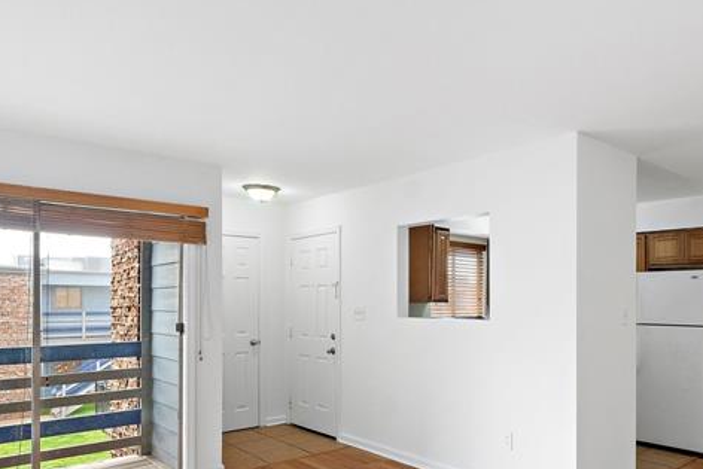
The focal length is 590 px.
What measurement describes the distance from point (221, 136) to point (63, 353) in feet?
6.19

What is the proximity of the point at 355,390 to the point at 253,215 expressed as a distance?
7.65 ft

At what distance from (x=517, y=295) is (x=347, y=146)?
1619mm

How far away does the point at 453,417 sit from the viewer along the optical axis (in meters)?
4.51

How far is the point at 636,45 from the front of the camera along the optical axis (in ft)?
7.95

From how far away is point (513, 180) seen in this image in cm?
417

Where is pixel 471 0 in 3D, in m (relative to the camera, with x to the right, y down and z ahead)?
(0.46, -0.85, 2.19)

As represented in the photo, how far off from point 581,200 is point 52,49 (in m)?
2.93

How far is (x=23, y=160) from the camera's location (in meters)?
4.36

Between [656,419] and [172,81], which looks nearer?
[172,81]

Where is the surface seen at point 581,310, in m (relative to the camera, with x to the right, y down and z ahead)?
(1.53, 0.50, 3.62)

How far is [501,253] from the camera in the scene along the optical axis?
417 centimetres

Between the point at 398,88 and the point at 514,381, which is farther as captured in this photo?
the point at 514,381

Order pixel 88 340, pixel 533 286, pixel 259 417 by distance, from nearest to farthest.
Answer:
pixel 533 286 → pixel 88 340 → pixel 259 417

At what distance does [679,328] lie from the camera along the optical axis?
16.5ft

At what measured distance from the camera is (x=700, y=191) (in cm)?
517

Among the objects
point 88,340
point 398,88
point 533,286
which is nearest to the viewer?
point 398,88

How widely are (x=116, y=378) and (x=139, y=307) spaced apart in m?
0.57

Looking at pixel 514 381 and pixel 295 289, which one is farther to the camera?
pixel 295 289

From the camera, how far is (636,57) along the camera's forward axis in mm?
2535

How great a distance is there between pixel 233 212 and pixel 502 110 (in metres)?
3.95

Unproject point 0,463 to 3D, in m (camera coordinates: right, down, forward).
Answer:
(-2.22, 1.53, 4.24)

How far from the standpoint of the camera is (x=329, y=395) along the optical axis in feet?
19.8
